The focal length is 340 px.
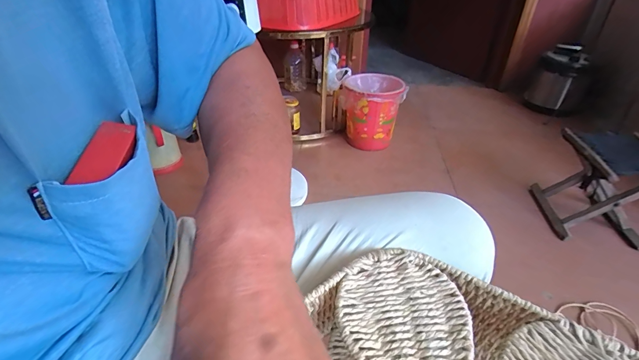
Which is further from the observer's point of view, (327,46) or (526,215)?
(327,46)

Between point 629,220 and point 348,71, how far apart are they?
1.047m

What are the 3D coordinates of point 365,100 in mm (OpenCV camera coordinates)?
(172, -298, 1258)

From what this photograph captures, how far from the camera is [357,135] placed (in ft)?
4.489

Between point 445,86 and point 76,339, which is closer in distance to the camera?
point 76,339

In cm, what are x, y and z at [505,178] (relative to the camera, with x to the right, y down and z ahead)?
(68.8, -0.7, 123.9)

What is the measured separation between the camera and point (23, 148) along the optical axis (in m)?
0.169

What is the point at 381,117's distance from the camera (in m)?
1.311

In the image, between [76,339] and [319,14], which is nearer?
[76,339]

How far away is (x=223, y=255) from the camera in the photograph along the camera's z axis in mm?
178

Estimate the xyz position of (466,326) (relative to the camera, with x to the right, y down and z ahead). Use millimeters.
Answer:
(119, 118, 272)

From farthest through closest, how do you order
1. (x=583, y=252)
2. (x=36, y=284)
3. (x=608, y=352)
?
1. (x=583, y=252)
2. (x=608, y=352)
3. (x=36, y=284)

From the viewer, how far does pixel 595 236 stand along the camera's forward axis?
1026 mm

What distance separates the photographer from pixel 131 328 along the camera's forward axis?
0.812 feet

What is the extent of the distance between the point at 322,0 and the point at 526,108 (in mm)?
1291

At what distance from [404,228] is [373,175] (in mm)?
1040

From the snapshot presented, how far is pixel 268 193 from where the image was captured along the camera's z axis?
21.8 cm

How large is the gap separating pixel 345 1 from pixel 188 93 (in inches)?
48.79

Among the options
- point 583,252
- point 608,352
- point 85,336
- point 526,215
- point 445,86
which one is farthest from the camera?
point 445,86

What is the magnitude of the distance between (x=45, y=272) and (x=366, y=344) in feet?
0.734

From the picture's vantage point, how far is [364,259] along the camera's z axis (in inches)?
12.33

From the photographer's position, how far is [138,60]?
10.08 inches

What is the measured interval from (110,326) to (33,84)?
0.544 feet
